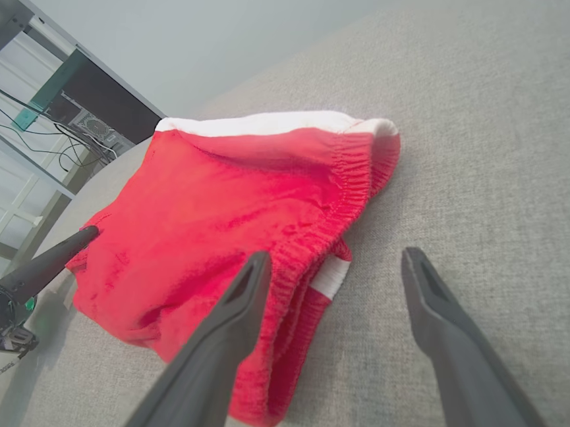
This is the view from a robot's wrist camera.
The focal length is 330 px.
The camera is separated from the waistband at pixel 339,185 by 14.0 centimeters.
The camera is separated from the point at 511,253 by 10.0 centimeters.
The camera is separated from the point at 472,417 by 5.5 centimeters.
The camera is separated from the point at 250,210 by 16.8 centimeters.
